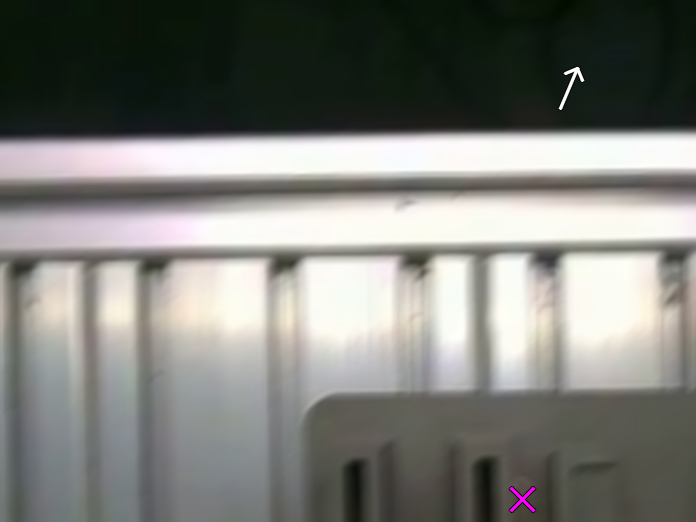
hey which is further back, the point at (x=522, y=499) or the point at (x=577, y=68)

The point at (x=577, y=68)

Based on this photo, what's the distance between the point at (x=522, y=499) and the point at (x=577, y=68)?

95.7 cm

